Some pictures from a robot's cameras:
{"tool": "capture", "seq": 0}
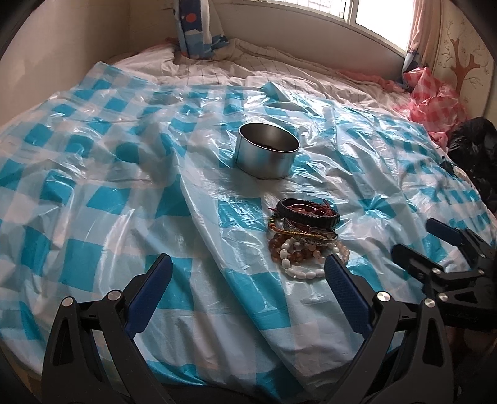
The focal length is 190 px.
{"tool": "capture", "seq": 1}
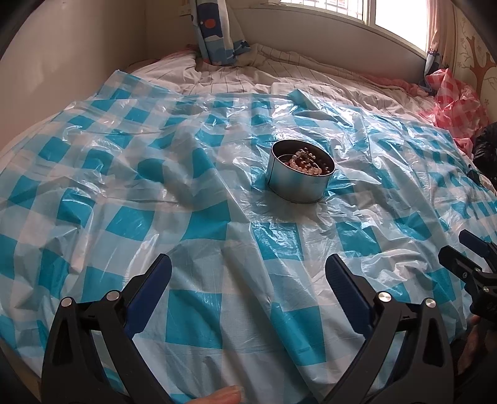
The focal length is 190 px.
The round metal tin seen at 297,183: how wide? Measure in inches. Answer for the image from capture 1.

3.5in

